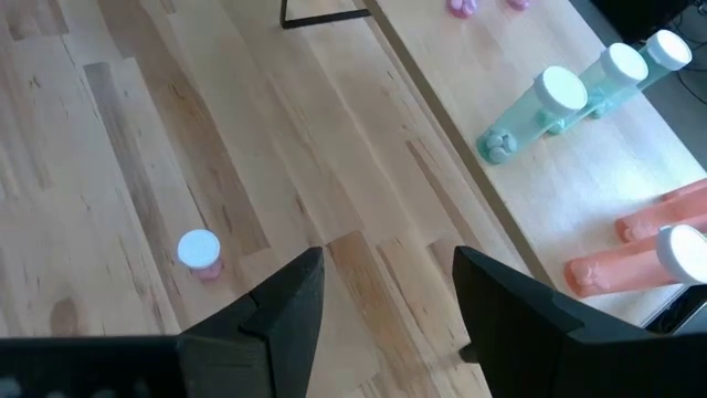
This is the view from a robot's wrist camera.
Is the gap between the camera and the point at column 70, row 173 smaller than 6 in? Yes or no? no
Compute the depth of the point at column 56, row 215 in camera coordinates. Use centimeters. 27.6 cm
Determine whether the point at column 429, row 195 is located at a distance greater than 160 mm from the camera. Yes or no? yes
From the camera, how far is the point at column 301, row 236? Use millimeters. 326 mm
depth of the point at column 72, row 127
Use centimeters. 30.4 cm
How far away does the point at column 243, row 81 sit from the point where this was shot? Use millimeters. 369 mm
